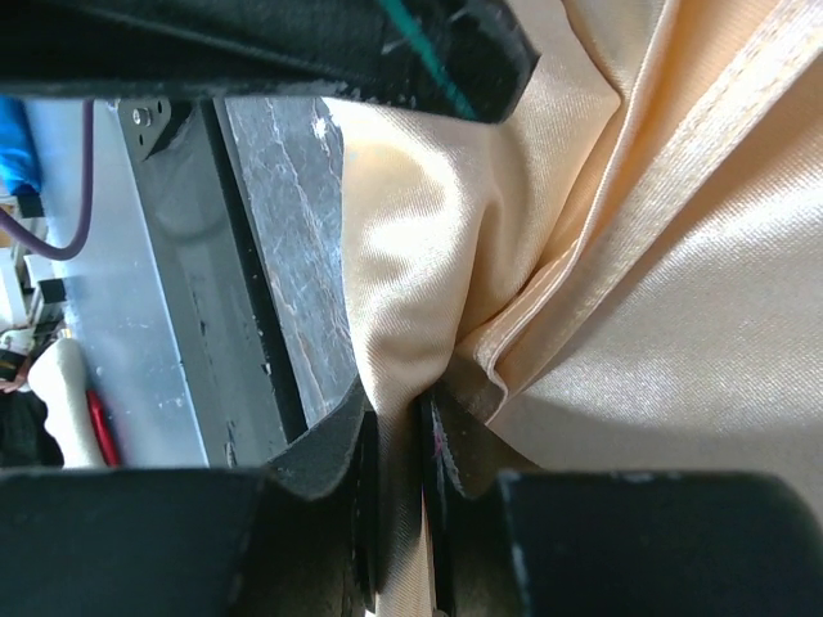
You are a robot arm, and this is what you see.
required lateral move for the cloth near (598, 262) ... Right
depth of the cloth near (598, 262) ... 104 millimetres
